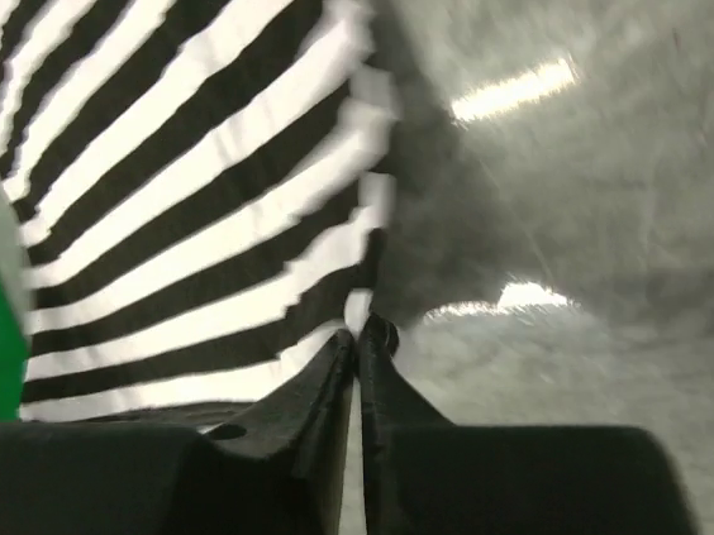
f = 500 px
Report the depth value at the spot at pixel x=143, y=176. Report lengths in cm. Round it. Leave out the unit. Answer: 29
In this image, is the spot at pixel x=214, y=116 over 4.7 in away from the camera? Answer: yes
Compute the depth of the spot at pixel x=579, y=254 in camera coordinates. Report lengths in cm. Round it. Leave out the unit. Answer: 16
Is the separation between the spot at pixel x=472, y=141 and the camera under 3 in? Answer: no
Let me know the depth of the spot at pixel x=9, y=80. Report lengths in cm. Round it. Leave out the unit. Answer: 36
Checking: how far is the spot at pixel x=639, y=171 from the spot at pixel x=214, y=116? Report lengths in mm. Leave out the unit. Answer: 183
